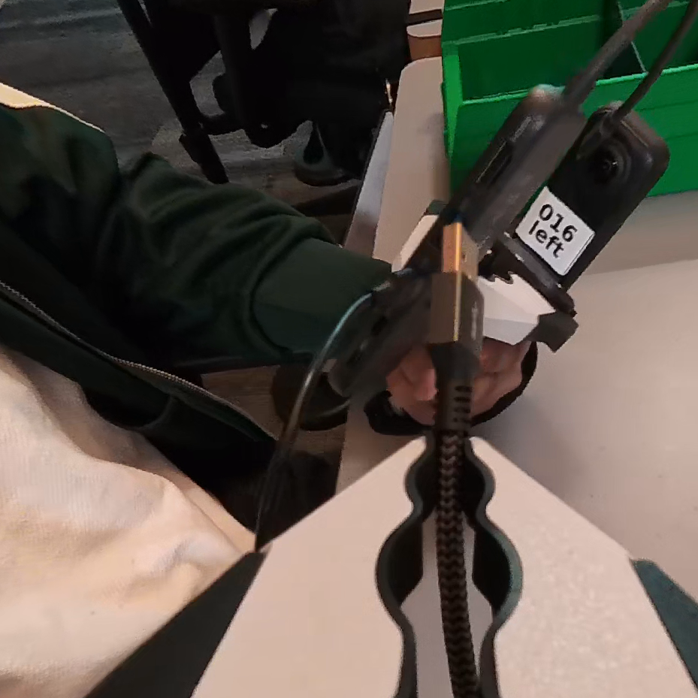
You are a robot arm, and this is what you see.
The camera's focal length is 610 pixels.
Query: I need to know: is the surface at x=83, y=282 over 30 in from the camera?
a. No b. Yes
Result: a
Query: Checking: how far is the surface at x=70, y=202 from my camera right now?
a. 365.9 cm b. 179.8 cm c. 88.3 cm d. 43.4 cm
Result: d
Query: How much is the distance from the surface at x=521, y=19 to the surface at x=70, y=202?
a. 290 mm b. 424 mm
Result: b
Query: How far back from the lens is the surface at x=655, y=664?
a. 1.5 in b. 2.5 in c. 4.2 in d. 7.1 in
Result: b
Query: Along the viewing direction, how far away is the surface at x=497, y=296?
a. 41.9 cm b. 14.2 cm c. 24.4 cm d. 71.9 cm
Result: c
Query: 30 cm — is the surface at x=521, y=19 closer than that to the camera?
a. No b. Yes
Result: a
